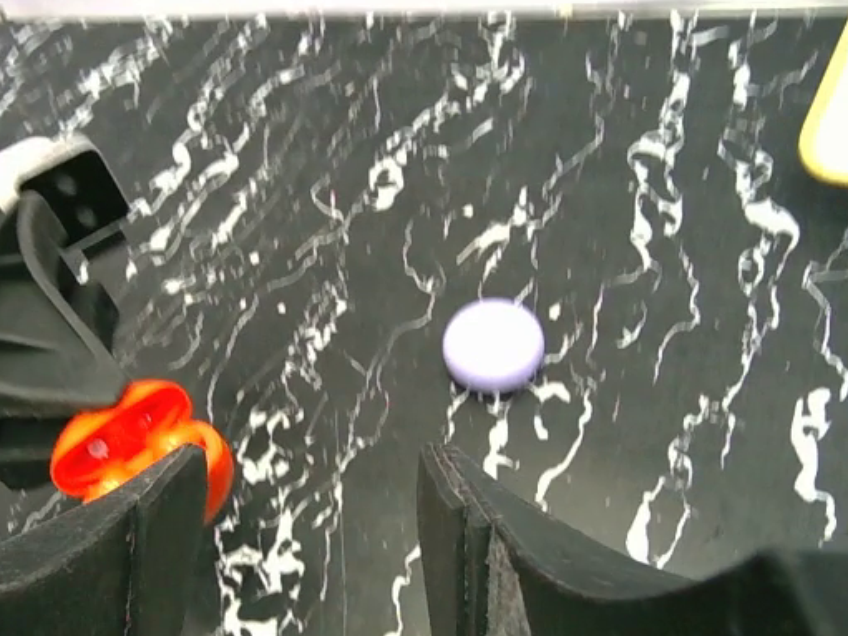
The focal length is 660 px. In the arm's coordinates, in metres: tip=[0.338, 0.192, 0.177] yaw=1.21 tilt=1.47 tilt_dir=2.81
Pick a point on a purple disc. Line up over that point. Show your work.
Purple disc: pixel (495, 337)
Going straight down, the gripper lands at: (427, 621)
Gap right in the image ≈ 0.047 m
Gap up in the image ≈ 0.124 m
Image right, in the arm's axes = (cos(yaw), sin(yaw)) = (cos(1.21), sin(1.21)) = (0.353, 0.936)
Image up, in the arm's axes = (-sin(yaw), cos(yaw)) = (-0.936, 0.353)
Move = gap right × image right + gap up × image up = 0.047 × (0.353, 0.936) + 0.124 × (-0.936, 0.353) = (-0.099, 0.088) m
New position = tip + move = (0.338, 0.192) + (-0.099, 0.088) = (0.239, 0.280) m
Distance to move = √((-0.099)² + 0.088²) = 0.132 m
Lined up to begin with (within 0.02 m)? 0.132 ≥ 0.02, so no
